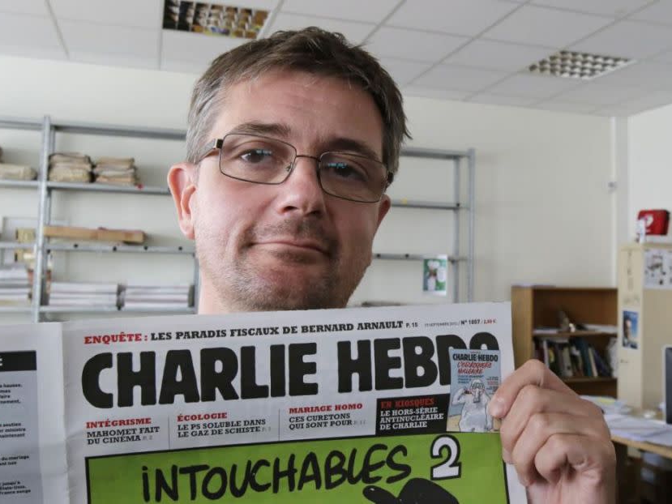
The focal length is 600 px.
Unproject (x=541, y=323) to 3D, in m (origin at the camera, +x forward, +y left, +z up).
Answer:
(4.90, -1.70, -0.59)

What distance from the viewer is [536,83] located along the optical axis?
4.44 m

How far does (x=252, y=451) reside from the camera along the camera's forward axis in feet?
2.24

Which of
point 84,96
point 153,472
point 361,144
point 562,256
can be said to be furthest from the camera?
point 562,256

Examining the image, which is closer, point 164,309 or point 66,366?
point 66,366

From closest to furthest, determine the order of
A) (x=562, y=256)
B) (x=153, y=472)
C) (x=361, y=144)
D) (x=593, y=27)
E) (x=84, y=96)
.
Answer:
(x=153, y=472)
(x=361, y=144)
(x=593, y=27)
(x=84, y=96)
(x=562, y=256)

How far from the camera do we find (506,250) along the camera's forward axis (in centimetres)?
496

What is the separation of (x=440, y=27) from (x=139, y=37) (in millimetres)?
1844

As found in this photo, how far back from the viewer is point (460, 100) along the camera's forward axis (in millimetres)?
4891

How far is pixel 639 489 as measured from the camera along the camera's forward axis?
12.3 feet

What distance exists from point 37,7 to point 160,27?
64 centimetres

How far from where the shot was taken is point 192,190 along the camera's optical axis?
102 centimetres

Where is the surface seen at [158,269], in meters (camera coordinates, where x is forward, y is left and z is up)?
(4.23, 1.24, -0.12)

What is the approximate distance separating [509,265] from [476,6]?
2.40 m

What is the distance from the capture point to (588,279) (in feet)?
17.0

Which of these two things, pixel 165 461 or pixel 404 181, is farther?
pixel 404 181

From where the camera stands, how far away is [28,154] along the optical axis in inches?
162

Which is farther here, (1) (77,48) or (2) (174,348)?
(1) (77,48)

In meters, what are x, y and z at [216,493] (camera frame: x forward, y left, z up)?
(0.67, 0.13, -0.27)

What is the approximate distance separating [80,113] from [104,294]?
4.28 feet

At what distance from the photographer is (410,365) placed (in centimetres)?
73

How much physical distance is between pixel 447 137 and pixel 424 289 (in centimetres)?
127

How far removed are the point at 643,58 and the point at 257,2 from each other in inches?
99.6
